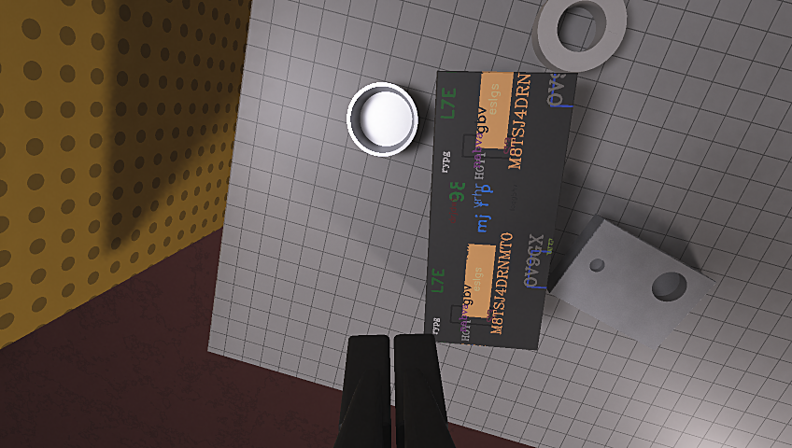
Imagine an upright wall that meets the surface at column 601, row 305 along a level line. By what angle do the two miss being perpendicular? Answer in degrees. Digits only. 0
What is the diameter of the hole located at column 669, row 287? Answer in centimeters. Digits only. 2.6
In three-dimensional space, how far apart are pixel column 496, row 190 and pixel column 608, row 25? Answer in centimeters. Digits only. 13.7
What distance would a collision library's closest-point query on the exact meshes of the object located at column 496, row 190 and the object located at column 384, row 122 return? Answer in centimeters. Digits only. 1.3
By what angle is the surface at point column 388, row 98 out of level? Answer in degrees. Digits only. 0
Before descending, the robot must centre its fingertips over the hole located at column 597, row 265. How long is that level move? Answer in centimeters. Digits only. 15.1
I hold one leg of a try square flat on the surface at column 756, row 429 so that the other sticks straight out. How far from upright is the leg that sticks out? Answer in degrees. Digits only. 0
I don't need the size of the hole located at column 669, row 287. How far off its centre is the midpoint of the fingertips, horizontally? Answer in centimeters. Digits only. 21.0
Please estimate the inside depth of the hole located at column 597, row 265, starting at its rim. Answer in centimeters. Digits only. 0.6
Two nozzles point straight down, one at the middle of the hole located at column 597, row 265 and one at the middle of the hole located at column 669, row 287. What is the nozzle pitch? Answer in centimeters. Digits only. 5.9
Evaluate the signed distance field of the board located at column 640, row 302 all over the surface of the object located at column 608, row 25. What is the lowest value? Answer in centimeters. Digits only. 11.1
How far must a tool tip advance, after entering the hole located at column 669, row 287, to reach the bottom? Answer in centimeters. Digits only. 1.0
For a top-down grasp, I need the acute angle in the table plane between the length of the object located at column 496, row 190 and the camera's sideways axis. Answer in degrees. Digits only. 89
